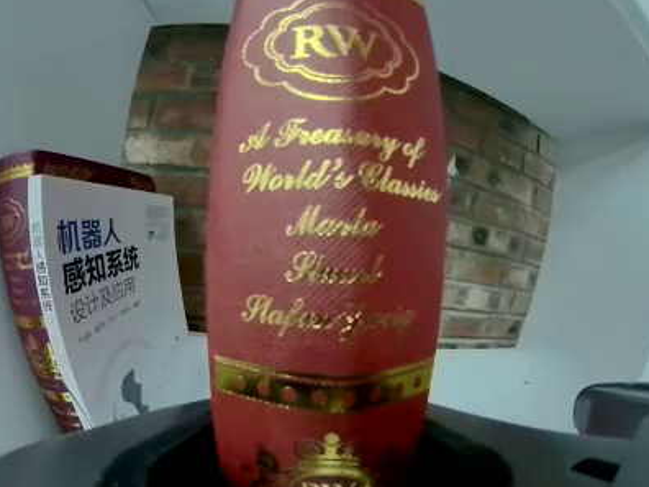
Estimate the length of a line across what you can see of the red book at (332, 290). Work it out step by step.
Actual size ≈ 5.9 cm
Edges: (207, 288), (442, 292)
Apparent size = √((442 - 207)² + (292 - 288)²) = 235 px
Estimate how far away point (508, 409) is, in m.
0.306
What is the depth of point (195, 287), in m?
0.383
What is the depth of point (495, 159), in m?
0.381
